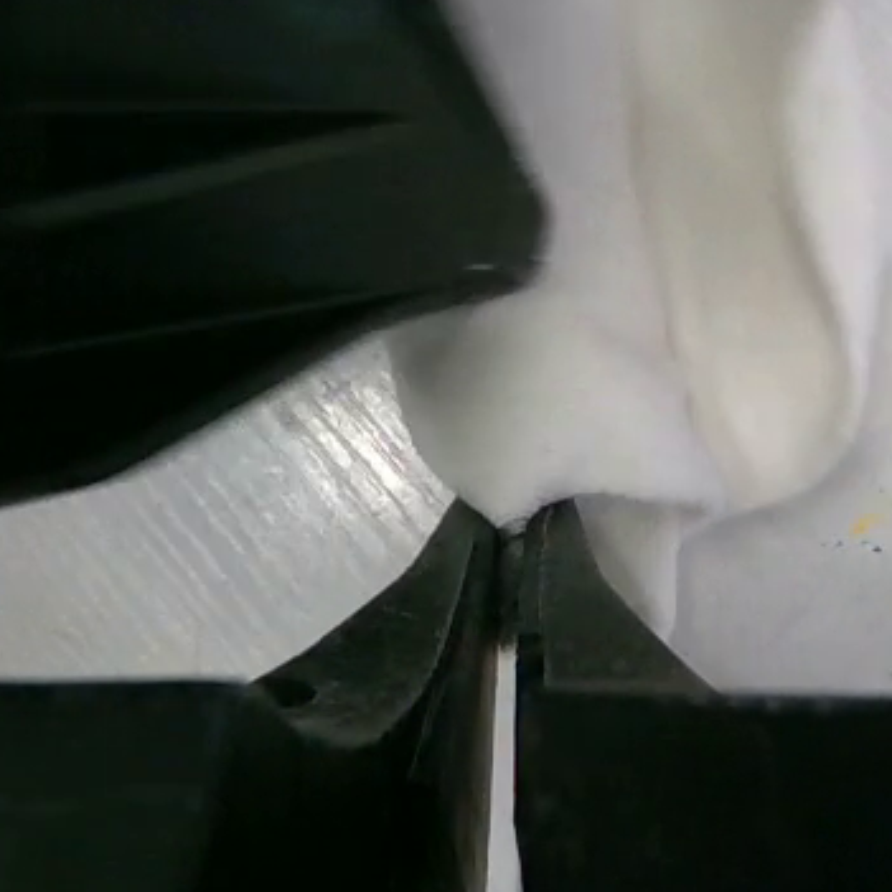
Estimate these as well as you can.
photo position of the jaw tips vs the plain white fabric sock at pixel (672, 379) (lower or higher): lower
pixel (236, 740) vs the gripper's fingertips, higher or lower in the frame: lower
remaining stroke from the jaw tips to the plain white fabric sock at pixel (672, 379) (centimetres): 1.8
